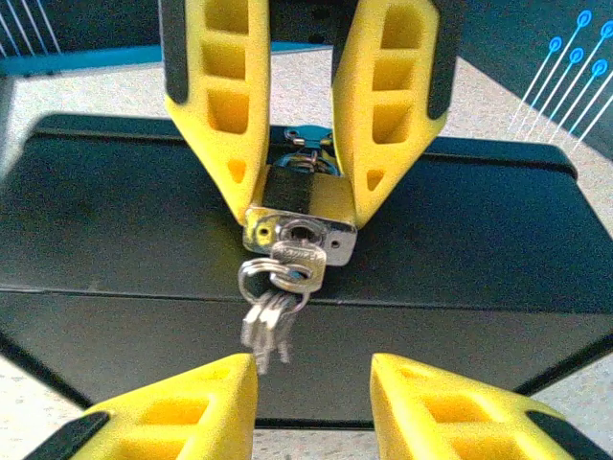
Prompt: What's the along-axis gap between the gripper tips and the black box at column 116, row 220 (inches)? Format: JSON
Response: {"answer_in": 1.8}

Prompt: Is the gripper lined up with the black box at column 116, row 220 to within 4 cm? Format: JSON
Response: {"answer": false}

